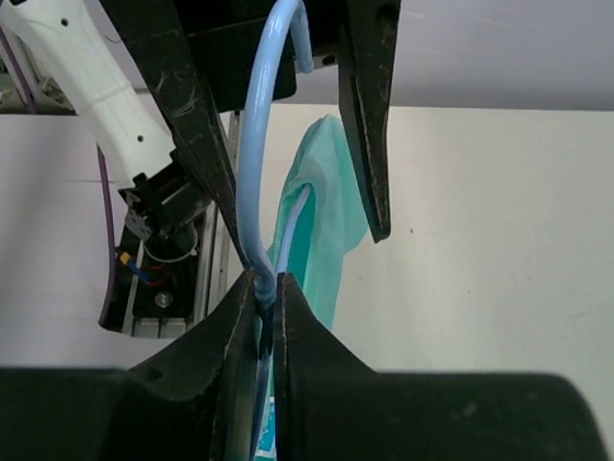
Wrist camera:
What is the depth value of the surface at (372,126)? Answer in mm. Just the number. 180
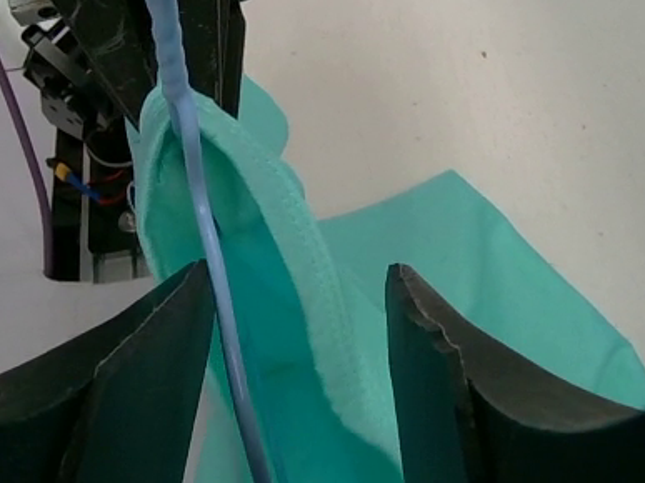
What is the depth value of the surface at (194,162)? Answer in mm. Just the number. 160
